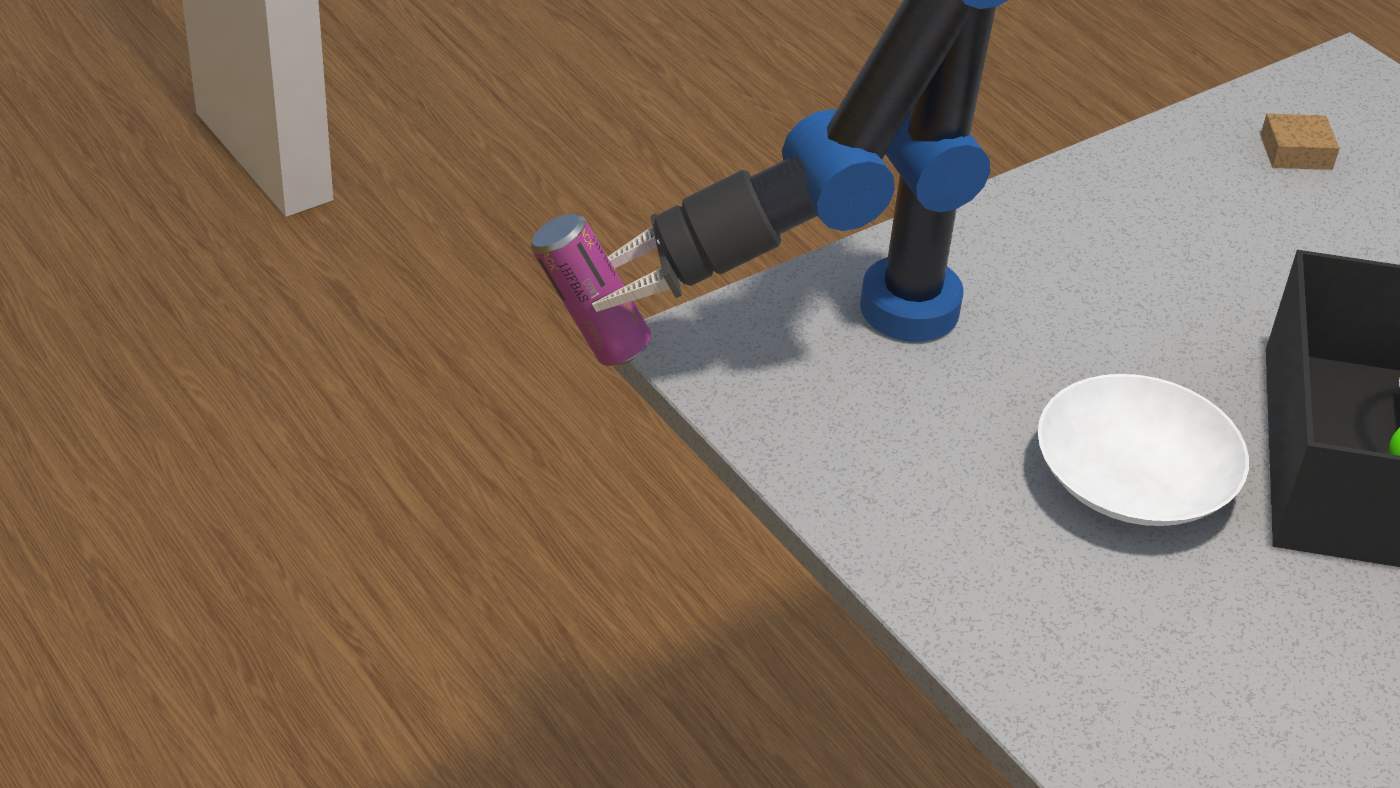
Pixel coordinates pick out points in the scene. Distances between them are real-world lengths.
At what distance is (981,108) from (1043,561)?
2240 mm

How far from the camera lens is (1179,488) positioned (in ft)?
6.096

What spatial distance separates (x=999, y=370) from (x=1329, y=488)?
1.087 feet

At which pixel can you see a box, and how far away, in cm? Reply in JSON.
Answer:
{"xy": [1299, 141], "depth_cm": 221.0}

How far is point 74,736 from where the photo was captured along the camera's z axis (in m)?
2.763

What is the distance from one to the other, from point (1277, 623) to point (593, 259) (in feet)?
2.110

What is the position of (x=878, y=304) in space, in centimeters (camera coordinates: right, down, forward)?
(16.5, -8.3, 197.4)

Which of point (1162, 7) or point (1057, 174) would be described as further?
point (1162, 7)

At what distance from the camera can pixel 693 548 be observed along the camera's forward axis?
3.068 metres

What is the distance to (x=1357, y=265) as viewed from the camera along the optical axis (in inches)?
75.65

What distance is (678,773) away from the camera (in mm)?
2773

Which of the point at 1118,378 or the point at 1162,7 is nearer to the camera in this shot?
the point at 1118,378

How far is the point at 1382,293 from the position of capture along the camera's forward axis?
193.7 centimetres

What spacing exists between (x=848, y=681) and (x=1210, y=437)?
1.109 meters

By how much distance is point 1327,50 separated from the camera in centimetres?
239.3

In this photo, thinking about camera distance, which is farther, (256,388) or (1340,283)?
(256,388)

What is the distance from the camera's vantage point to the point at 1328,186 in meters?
2.204

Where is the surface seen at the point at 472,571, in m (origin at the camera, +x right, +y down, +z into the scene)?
(-0.320, 0.250, 3.011)
